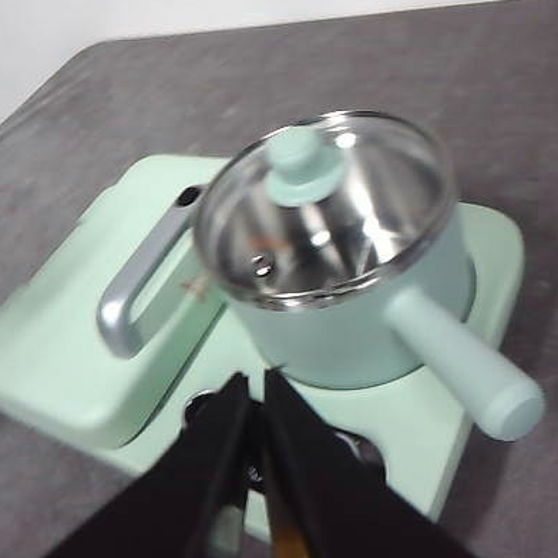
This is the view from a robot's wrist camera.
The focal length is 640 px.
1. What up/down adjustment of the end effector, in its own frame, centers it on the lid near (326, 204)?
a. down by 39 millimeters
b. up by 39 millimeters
a.
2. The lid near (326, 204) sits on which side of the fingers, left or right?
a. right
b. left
a.
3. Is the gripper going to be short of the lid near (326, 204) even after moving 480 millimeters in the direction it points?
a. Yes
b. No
b.
